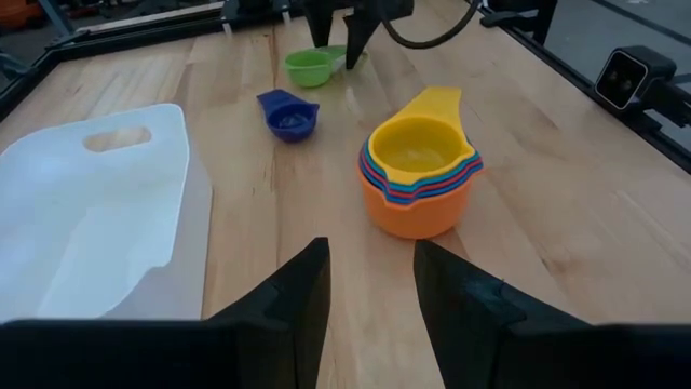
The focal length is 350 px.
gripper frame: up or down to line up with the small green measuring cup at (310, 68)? up
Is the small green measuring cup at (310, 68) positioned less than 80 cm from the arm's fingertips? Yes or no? yes
